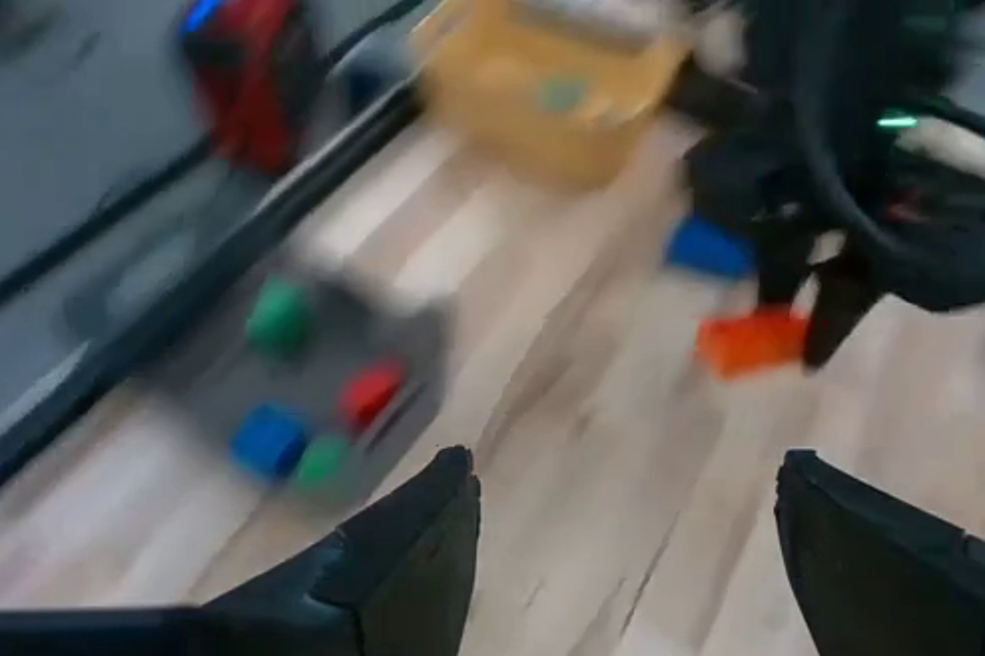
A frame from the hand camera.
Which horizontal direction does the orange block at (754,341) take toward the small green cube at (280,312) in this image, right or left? left
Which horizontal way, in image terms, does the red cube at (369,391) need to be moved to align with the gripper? right
